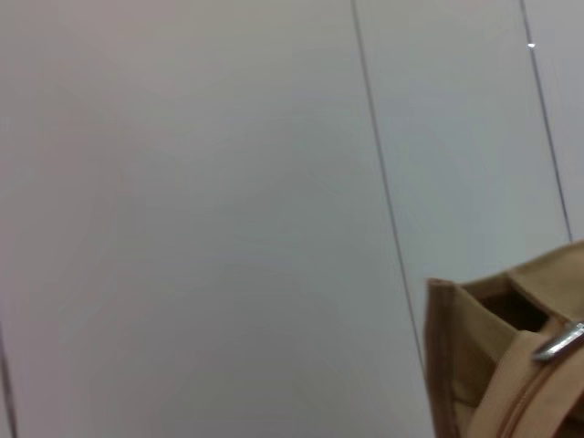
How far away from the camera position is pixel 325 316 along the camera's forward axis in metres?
0.517

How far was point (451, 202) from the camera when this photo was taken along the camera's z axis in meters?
0.666

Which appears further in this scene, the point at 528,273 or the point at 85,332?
the point at 85,332

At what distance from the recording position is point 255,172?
1.610 feet

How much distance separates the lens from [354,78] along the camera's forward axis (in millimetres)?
594

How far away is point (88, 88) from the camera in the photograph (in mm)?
412

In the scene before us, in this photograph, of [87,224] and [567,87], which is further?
[567,87]

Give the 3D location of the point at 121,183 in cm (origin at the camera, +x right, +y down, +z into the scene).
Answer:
(-12.2, -2.8, 41.5)

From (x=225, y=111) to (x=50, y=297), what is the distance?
0.209 m

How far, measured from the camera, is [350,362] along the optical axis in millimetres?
527

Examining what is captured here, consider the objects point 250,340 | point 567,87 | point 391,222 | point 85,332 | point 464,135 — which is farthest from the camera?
point 567,87

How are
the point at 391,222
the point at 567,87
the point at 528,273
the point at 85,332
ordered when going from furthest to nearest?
1. the point at 567,87
2. the point at 391,222
3. the point at 85,332
4. the point at 528,273

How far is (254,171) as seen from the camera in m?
0.490

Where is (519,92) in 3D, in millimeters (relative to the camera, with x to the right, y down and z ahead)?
(340, -188, 816)

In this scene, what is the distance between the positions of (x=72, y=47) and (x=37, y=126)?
67 millimetres

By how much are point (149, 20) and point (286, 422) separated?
352 mm

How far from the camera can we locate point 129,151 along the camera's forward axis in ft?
1.385

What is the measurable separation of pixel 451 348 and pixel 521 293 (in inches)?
1.46

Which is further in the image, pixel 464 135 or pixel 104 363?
pixel 464 135

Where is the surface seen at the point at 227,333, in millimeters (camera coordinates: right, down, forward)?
(-47, 91, 450)

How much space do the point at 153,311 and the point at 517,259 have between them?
51.5 cm

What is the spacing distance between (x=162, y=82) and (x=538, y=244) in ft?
1.884

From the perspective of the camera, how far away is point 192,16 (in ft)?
1.562
